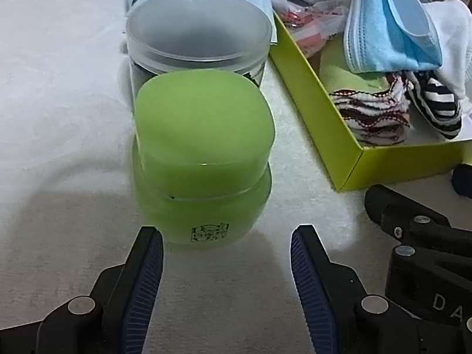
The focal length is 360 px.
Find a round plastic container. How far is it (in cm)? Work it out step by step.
Position in the image: (174, 30)
Edge pixels: (127, 46), (271, 34)
Size in pixels = √((271 - 127)² + (46 - 34)²) = 144 px
True size ≈ 6.7 cm
Distance = focal length × true size / size in pixels = 360 × 6.7 / 144 = 16.8 cm
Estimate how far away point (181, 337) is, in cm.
12.4
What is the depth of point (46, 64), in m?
0.226
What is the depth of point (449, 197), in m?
0.183
